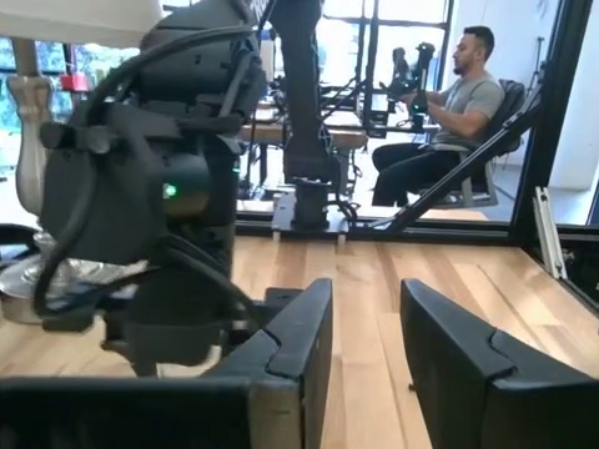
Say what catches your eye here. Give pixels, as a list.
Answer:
- person (448, 106)

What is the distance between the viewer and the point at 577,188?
10.265ft

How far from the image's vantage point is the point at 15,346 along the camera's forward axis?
40.7cm

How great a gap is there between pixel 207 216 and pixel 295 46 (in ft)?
1.063

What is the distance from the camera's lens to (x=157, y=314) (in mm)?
227

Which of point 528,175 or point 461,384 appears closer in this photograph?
point 461,384

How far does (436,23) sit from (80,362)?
3.427 meters

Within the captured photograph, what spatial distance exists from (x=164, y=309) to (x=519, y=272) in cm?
52.3

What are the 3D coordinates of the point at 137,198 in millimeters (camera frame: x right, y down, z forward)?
(-74, -12, 192)

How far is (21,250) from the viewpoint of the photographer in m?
0.570

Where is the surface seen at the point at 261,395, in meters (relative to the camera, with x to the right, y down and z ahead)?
(-0.004, 0.016, 0.039)

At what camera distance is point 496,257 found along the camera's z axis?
24.09 inches

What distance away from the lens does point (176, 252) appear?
0.220 meters

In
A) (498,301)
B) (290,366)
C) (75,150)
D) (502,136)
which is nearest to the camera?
(290,366)

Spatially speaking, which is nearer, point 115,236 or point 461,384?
point 461,384

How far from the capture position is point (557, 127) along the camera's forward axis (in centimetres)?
58.4

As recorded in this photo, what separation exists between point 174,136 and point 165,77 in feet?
0.176

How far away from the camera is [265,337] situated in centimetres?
7.2
